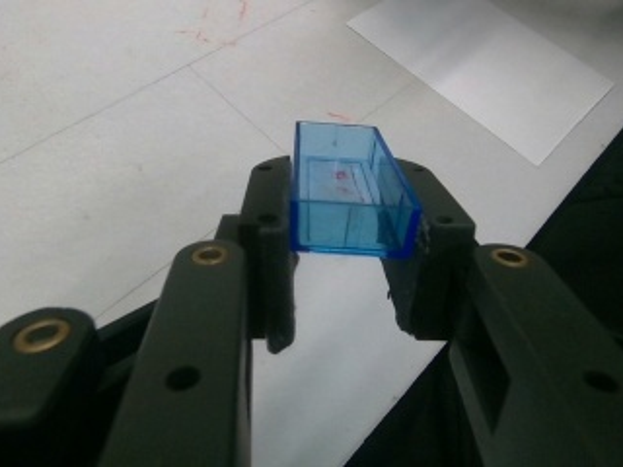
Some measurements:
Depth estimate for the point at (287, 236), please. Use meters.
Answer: 0.087 meters
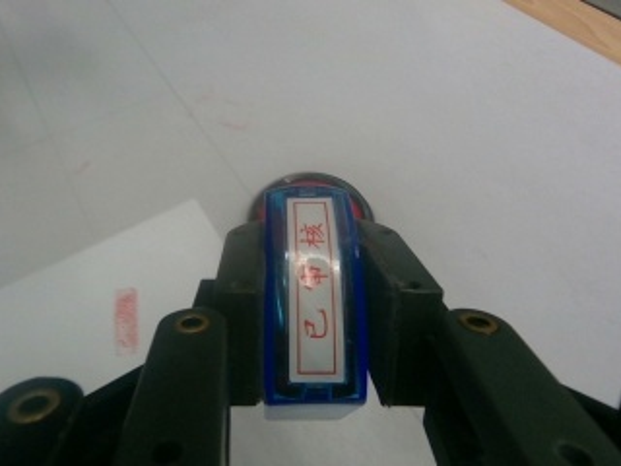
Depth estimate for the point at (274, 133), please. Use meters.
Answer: 0.285 meters
